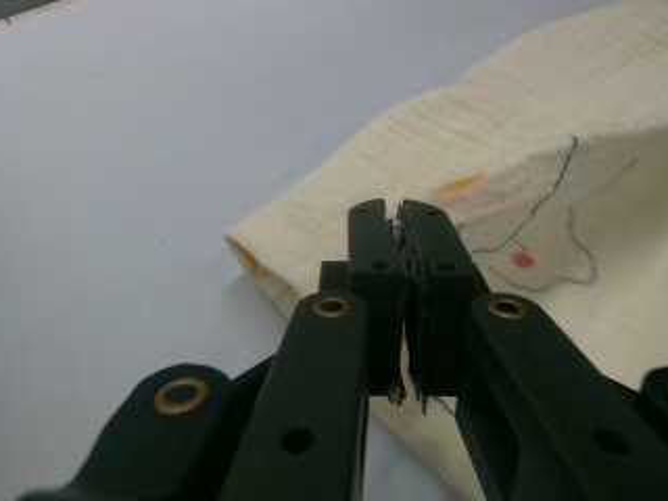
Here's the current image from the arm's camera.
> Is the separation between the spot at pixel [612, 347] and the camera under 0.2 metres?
yes
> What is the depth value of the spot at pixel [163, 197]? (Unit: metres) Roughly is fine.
approx. 0.22 metres
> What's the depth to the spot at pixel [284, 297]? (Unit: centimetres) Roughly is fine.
approx. 17 centimetres
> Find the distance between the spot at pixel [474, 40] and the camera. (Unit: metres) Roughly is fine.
approx. 0.28 metres
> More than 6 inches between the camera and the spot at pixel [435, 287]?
no
